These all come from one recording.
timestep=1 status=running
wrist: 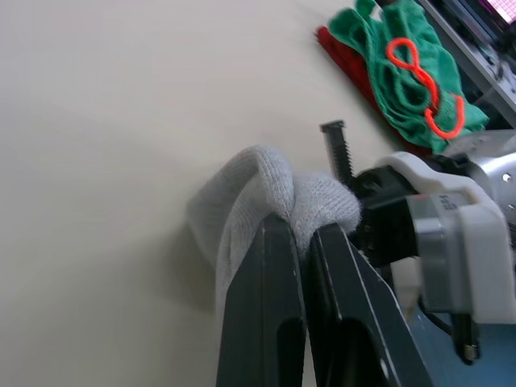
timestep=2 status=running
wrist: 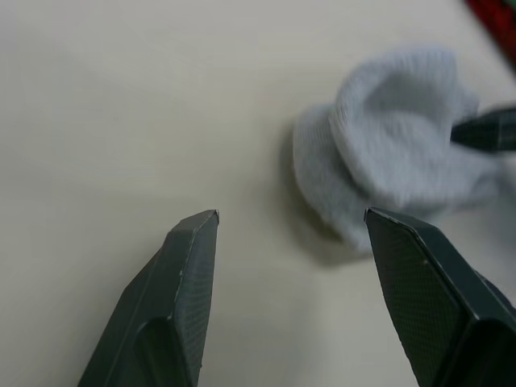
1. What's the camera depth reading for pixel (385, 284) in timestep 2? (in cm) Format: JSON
{"estimate_cm": 8.5}
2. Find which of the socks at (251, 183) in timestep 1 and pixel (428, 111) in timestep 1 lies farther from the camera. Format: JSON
{"estimate": "pixel (428, 111) in timestep 1"}
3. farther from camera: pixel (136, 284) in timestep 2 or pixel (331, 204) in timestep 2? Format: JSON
{"estimate": "pixel (331, 204) in timestep 2"}
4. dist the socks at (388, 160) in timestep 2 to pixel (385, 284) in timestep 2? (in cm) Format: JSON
{"estimate_cm": 5.0}
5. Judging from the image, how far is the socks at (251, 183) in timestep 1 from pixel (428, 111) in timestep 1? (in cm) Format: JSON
{"estimate_cm": 31.9}
